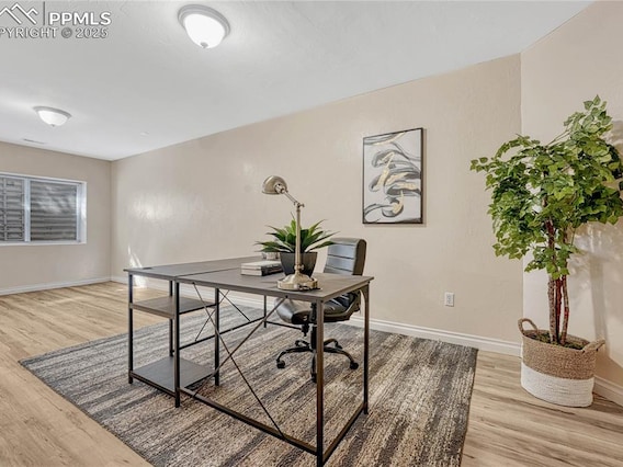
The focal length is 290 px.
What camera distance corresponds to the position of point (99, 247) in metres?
5.94

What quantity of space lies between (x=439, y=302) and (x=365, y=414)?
139cm

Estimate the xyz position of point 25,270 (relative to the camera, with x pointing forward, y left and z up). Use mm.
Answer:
(5065, 4734, -611)

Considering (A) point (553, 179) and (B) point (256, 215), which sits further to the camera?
(B) point (256, 215)

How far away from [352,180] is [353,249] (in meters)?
1.11

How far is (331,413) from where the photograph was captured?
1643 mm

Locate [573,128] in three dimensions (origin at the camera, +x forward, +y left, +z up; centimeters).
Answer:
(162, -152, 61)

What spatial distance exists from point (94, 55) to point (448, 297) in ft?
11.9

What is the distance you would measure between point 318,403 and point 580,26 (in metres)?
2.80

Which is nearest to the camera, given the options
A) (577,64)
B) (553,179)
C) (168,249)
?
(553,179)

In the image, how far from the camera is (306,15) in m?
1.95

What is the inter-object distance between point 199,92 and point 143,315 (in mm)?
2705

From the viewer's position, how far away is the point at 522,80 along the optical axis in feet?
7.34

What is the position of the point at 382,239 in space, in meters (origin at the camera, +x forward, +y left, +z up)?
(2.94, -0.73, -0.06)

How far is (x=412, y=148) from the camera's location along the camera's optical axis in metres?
2.72

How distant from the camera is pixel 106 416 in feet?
5.54

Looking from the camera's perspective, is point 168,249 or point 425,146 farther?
point 168,249

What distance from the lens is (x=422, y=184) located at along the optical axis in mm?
2691

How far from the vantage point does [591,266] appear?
69.9 inches

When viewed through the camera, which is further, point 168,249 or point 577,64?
point 168,249

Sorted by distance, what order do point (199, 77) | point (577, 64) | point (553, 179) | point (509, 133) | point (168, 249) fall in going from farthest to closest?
point (168, 249)
point (199, 77)
point (509, 133)
point (577, 64)
point (553, 179)

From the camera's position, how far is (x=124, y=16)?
2.00 m

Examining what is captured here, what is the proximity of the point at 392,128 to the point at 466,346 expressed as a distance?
215 centimetres
